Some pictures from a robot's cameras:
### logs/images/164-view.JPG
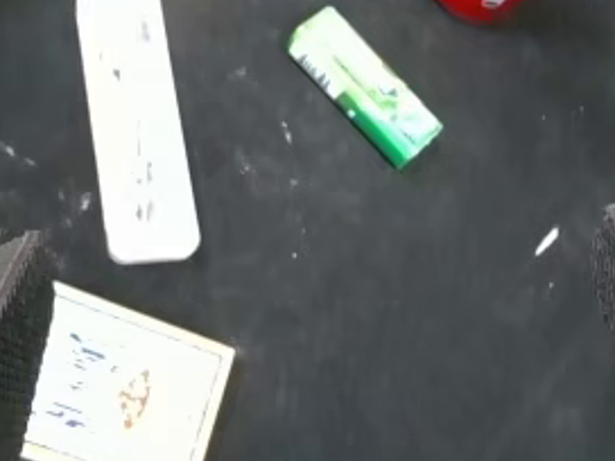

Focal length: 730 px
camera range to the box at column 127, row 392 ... 25.6 centimetres
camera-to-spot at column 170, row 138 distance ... 30.8 centimetres
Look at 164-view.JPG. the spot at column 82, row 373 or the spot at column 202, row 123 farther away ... the spot at column 202, row 123
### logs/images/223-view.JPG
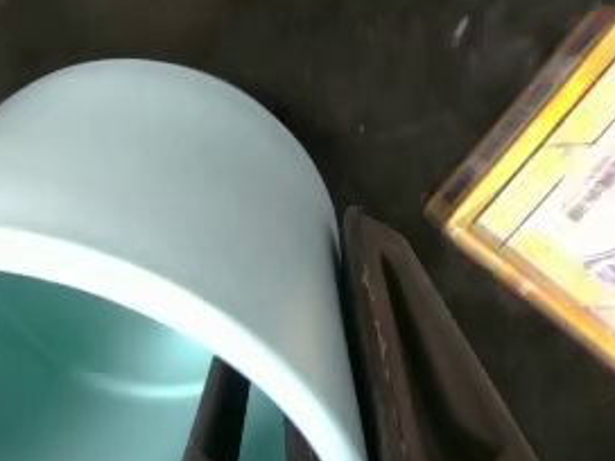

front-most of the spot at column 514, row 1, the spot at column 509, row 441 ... the spot at column 509, row 441
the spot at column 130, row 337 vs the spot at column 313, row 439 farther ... the spot at column 130, row 337
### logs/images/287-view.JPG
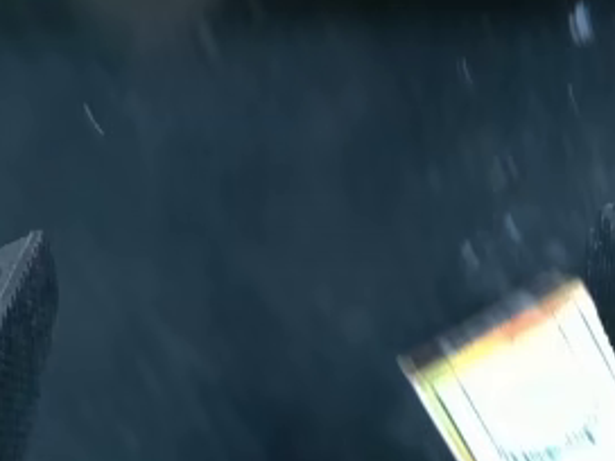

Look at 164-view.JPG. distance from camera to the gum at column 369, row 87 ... 35.1 centimetres
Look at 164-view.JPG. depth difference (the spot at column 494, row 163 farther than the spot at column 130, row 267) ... 10.0 centimetres
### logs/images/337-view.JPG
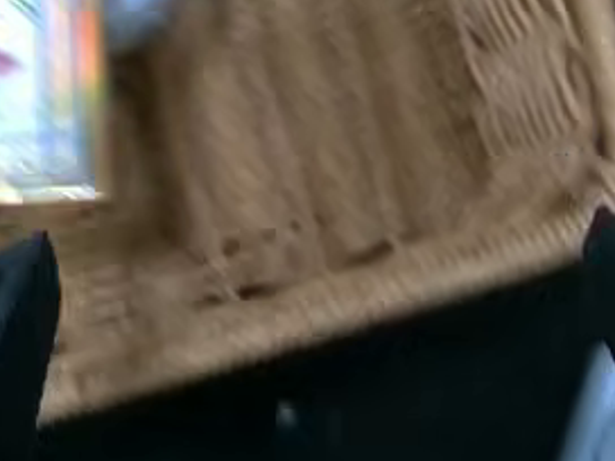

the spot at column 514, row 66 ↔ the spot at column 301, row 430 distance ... 12.1 centimetres
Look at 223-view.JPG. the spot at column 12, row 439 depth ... 13.2 centimetres
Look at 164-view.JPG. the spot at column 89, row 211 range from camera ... 29.1 centimetres
